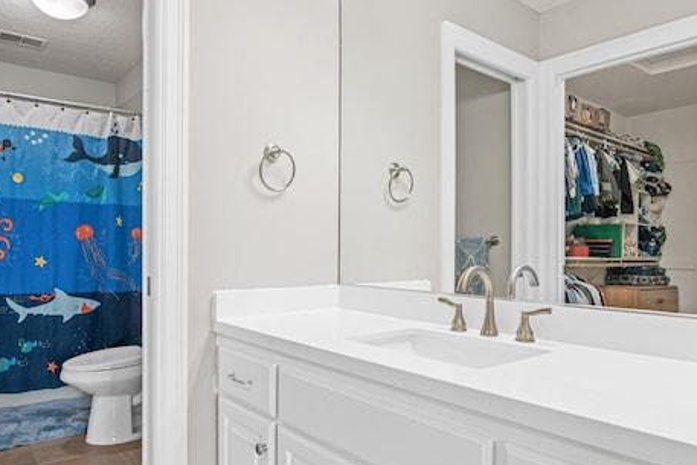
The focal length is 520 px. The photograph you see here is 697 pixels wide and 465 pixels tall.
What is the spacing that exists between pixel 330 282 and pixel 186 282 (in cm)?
62

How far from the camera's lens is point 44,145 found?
3.16 metres

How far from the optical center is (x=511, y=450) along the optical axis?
2.96 feet

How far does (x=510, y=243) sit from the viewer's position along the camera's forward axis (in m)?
1.57

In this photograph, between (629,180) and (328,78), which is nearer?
(629,180)

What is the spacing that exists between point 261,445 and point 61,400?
8.27 ft

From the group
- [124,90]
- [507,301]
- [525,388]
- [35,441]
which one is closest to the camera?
[525,388]

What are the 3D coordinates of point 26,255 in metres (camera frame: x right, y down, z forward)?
(-2.02, 0.14, 3.10)

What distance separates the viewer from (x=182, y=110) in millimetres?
1622

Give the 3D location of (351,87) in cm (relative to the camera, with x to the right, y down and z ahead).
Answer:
(1, -57, 209)

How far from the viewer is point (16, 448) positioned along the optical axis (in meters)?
2.55

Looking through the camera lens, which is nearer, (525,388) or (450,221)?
(525,388)

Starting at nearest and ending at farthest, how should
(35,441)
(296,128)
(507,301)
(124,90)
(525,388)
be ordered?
(525,388) → (507,301) → (296,128) → (35,441) → (124,90)

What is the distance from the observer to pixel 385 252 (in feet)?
6.49

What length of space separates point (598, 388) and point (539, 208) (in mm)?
607

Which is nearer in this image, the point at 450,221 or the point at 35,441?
the point at 450,221

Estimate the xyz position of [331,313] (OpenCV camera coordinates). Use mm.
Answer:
(-66, 303, 1944)

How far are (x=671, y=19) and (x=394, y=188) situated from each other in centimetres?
96

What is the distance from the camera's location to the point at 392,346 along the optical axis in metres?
1.60

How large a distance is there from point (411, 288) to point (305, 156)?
2.07ft

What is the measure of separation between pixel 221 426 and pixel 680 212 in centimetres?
140

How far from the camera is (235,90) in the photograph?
1.77 metres

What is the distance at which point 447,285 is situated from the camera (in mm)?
1747
